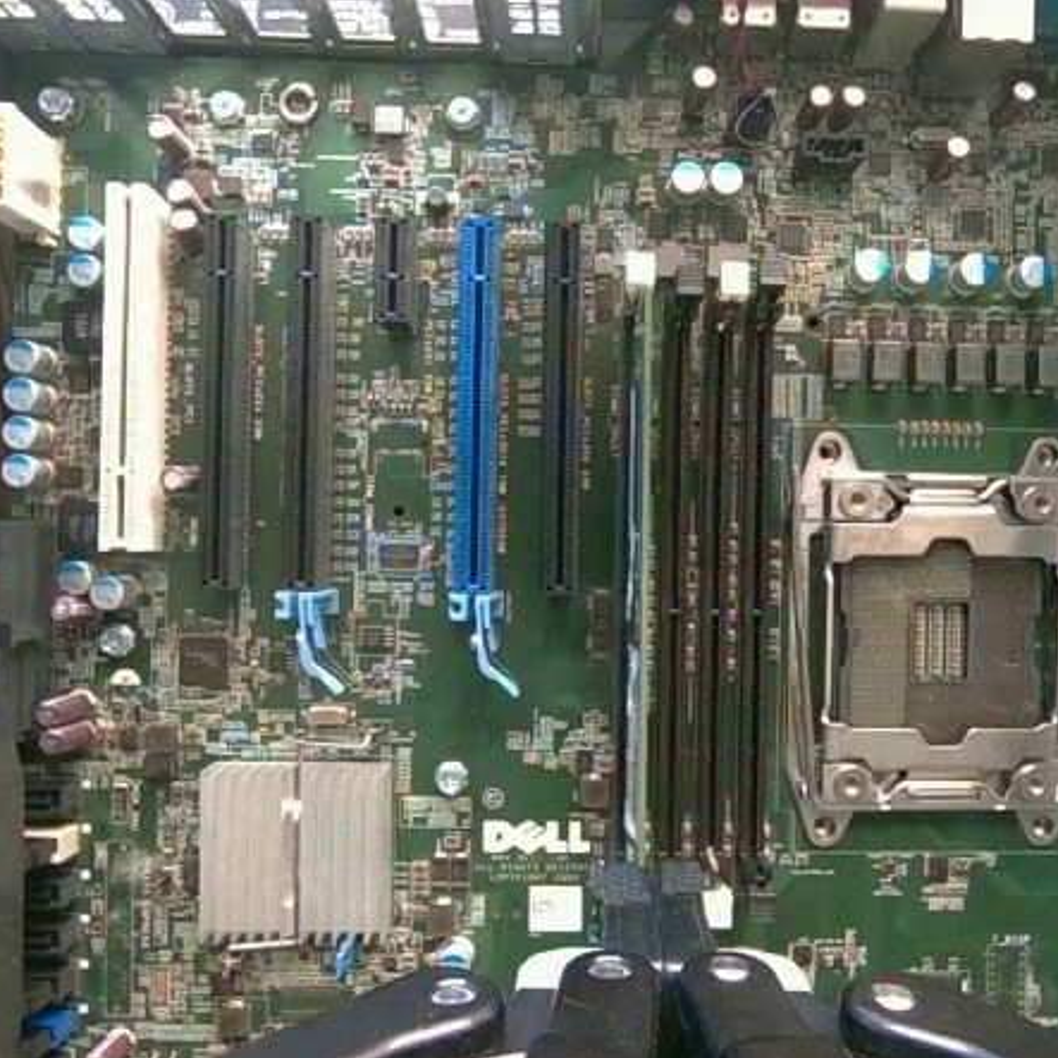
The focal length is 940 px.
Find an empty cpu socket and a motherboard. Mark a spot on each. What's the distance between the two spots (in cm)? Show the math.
Empty cpu socket: pixel (946, 638), depth ≈ 23.8 cm
Motherboard: pixel (435, 746), depth ≈ 23.6 cm
Difference across the image ≈ 13.2 cm
Depth difference = 23.8 - 23.6 = 0.2 cm
Distance = sqrt(difference across the image^2 + depth difference^2) = sqrt(13.2^2 + 0.2^2) = 13.2 cm
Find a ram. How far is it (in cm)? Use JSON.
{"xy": [629, 557], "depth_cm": 23.4}
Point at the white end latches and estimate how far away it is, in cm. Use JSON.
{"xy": [736, 273], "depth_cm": 22.0}
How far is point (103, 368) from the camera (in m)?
0.218
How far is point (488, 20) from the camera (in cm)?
21.9
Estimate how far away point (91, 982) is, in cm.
23.2
